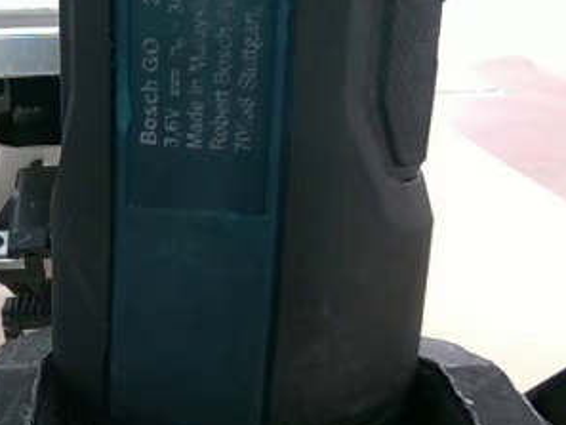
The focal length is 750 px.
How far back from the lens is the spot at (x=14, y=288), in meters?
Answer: Approximately 0.195 m.
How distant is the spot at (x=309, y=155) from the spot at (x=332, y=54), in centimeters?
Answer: 0.9 cm or so.
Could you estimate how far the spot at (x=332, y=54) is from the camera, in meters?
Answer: It's roughly 0.064 m from the lens.
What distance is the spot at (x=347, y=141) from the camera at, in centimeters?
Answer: About 6.5 cm.
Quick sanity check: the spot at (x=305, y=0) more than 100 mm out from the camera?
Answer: No.
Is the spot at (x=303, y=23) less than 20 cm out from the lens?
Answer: Yes.
